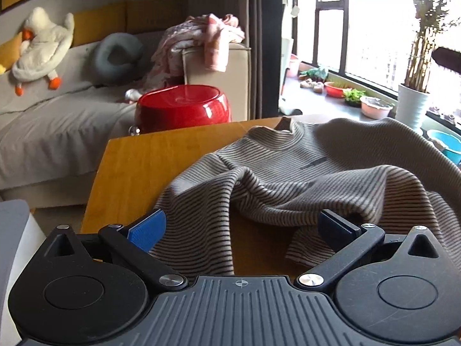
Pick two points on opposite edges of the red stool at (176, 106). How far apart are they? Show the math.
Real span: about 22.8 cm
Endpoints: (135, 112), (227, 100)
Span in the image = sqrt((227 - 135)^2 + (112 - 100)^2) = 93 px
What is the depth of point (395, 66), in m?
2.038
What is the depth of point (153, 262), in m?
0.070
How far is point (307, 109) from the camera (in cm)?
218.8
